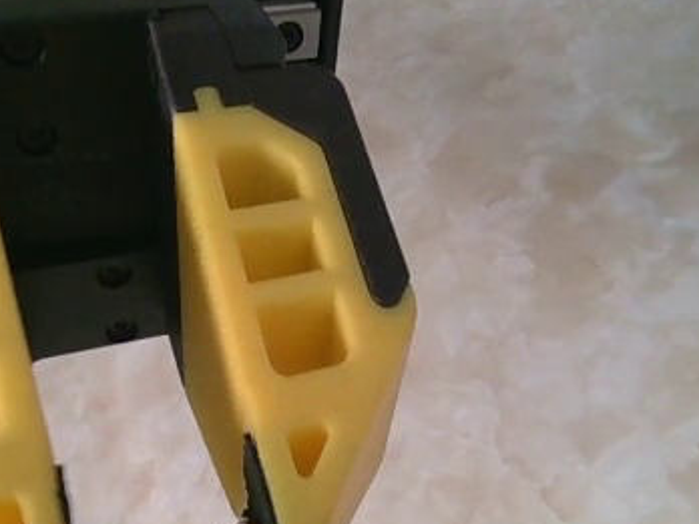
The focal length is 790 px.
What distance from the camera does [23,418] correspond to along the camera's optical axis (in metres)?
0.083

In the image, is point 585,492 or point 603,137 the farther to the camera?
point 603,137

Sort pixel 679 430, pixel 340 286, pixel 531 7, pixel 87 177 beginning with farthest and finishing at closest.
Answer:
pixel 531 7 → pixel 679 430 → pixel 87 177 → pixel 340 286

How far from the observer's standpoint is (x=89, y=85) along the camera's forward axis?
0.124 metres

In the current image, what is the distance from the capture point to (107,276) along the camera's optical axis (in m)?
0.147

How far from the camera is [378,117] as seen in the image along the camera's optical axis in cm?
53.8

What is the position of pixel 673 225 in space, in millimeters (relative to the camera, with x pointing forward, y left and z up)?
(384, -151, 16)

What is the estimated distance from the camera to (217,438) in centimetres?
11.4

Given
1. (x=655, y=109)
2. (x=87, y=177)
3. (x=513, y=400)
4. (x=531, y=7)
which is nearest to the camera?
(x=87, y=177)

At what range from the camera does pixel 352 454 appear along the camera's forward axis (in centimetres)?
9.3

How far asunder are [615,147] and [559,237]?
0.060 metres

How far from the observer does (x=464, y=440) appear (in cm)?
36.3

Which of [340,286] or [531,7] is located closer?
[340,286]

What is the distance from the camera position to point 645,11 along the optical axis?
48.1cm

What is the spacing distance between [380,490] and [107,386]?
0.728 feet

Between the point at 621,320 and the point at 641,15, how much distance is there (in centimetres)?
20.7

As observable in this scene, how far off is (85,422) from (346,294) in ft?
1.433

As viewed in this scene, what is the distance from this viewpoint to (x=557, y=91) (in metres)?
0.474

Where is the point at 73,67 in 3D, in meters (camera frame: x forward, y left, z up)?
(0.121, 0.042, 0.030)

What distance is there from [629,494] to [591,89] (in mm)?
240

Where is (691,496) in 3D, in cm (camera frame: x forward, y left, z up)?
(30.5, -13.1, -9.1)

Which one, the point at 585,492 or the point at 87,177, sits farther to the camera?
the point at 585,492

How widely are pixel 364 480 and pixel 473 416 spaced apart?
0.279 m
